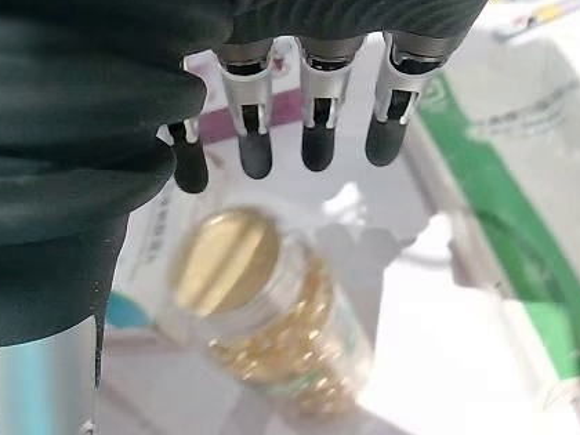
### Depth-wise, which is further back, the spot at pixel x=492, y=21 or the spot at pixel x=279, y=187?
The farther one is the spot at pixel x=492, y=21.

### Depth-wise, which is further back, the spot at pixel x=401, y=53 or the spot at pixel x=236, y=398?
The farther one is the spot at pixel x=236, y=398.

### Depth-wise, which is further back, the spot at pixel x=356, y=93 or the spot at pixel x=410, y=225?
The farther one is the spot at pixel x=356, y=93.

